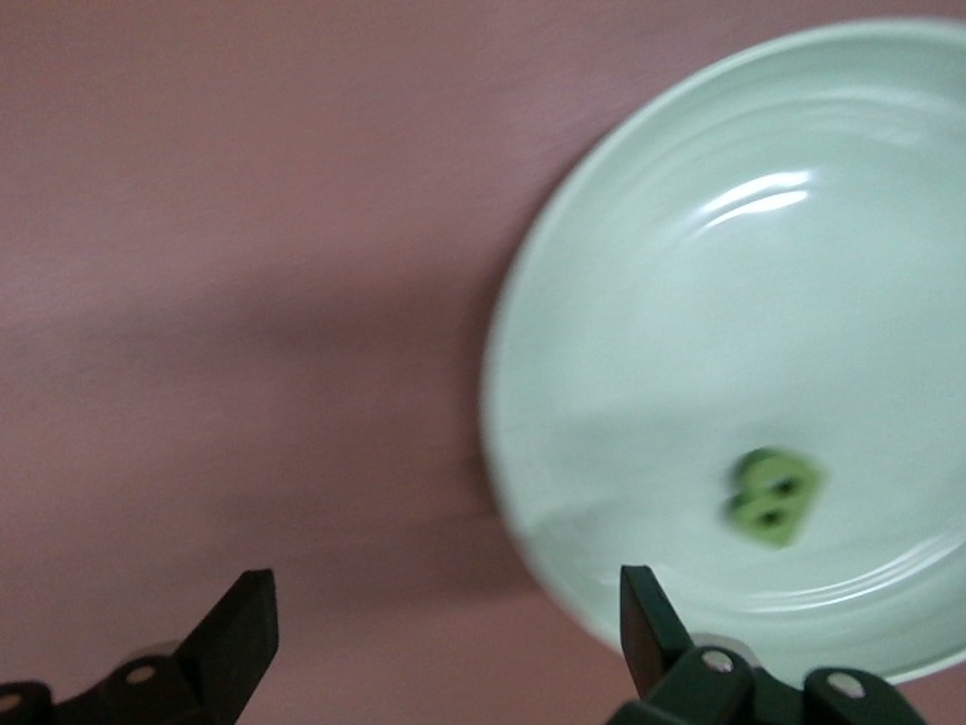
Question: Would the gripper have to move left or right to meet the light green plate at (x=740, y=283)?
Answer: Right.

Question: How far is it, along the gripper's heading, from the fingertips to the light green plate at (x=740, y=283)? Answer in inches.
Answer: 1.0 in.

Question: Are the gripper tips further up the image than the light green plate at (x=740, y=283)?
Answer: No.

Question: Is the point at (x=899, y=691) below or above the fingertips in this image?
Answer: Below.

